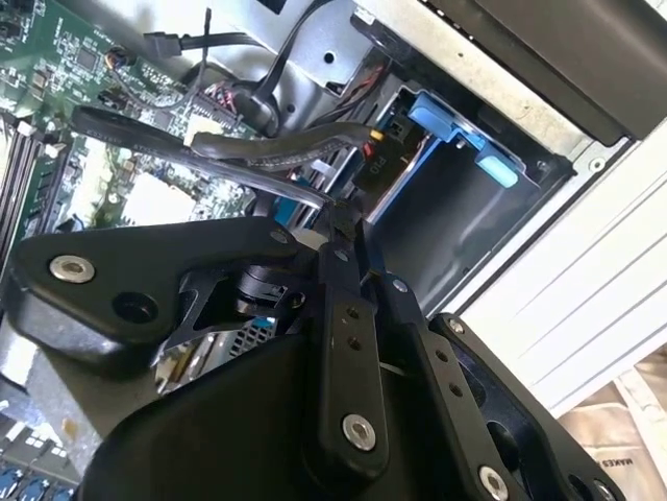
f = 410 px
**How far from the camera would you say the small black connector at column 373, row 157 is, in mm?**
About 153 mm from the camera.

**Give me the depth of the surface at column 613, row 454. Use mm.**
It's 494 mm away.

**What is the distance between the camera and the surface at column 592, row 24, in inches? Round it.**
5 in from the camera.

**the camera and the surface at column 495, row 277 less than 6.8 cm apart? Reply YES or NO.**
NO

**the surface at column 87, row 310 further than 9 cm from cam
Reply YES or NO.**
NO

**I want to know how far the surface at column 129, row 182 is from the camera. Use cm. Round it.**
Close to 31 cm.

